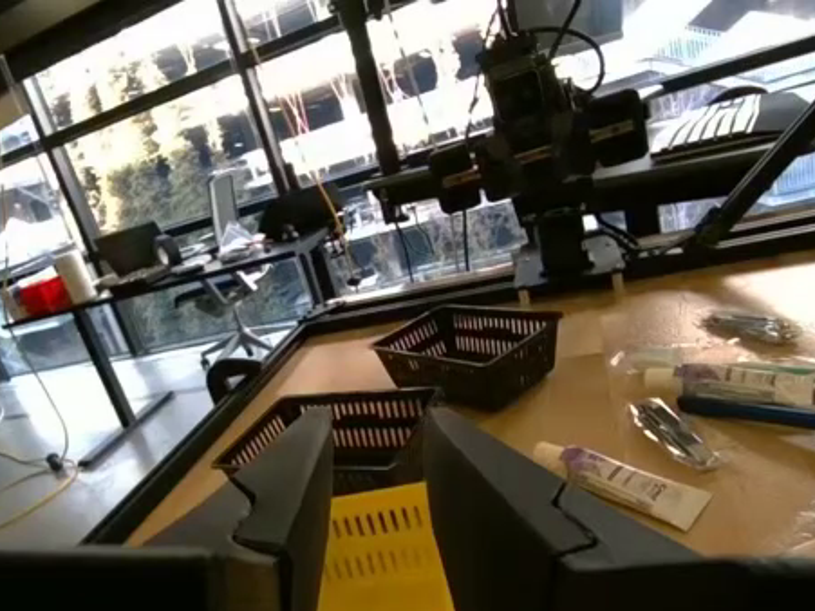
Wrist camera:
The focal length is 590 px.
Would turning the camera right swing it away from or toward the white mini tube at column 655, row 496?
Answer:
toward
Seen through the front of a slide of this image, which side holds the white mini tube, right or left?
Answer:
right
